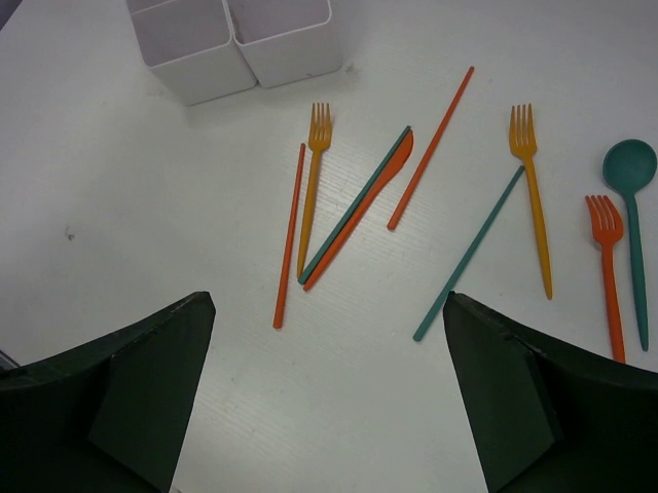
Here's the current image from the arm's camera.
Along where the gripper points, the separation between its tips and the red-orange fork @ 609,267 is 0.12 m.
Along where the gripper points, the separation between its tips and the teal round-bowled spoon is 0.19 m.
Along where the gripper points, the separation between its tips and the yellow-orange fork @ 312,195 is 0.21 m.
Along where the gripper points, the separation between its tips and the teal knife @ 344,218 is 0.19 m.
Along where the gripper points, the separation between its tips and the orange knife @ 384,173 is 0.23 m.
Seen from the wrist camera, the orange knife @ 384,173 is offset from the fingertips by 0.05 m right.
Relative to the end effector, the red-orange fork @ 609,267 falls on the right.
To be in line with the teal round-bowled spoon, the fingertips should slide 0.26 m right.
